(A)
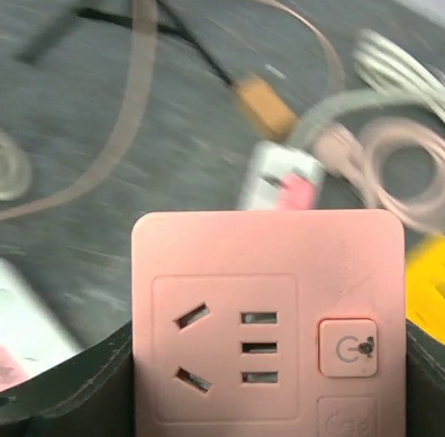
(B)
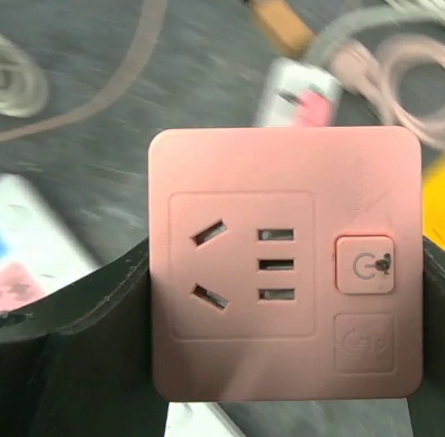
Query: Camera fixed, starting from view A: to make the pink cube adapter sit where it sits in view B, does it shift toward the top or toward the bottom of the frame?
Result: toward the top
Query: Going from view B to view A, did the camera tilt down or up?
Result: up
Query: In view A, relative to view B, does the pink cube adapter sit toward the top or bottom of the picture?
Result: bottom
